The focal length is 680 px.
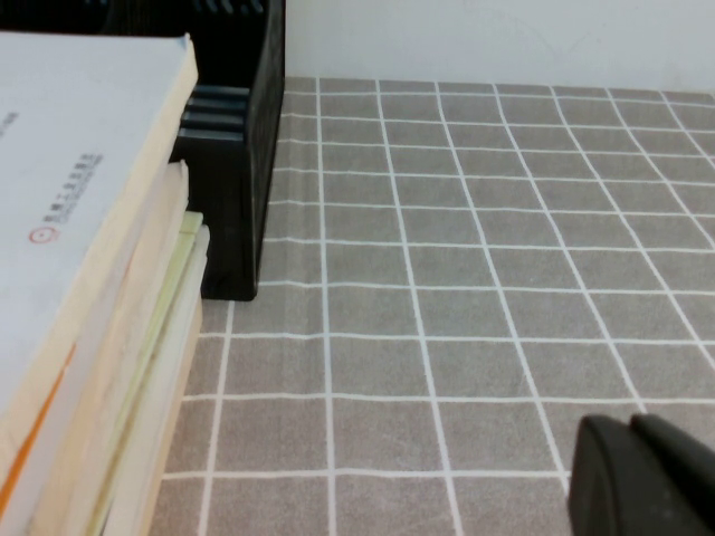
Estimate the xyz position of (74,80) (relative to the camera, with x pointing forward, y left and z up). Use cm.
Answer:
(23.7, 9.7, 7.0)

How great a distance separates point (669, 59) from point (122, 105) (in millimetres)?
525

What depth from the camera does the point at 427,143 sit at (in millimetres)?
505

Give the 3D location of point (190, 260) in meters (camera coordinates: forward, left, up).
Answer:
(0.298, 0.072, 0.010)

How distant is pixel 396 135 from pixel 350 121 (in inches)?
1.52

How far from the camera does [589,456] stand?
0.357 feet

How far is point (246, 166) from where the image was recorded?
0.303 metres

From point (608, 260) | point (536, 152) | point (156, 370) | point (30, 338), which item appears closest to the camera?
point (30, 338)

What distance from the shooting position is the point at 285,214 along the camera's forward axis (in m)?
0.423

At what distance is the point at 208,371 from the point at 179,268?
0.207 feet

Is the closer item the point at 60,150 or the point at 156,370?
the point at 60,150

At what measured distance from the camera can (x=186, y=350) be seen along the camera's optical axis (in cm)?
29.7

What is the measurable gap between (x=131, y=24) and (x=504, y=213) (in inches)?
10.08

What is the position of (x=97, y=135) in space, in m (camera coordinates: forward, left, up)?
(0.213, 0.080, 0.046)

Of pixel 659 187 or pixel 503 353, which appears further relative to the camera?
pixel 659 187

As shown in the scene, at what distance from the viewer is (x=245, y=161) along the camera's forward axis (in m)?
0.301

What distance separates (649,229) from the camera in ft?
1.460

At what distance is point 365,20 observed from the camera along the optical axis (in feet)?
1.806

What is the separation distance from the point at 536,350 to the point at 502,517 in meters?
0.102

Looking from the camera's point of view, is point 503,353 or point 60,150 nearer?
point 60,150

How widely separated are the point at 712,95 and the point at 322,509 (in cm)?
54.5

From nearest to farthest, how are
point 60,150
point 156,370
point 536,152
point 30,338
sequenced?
point 30,338 < point 60,150 < point 156,370 < point 536,152

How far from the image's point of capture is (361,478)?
0.286 m
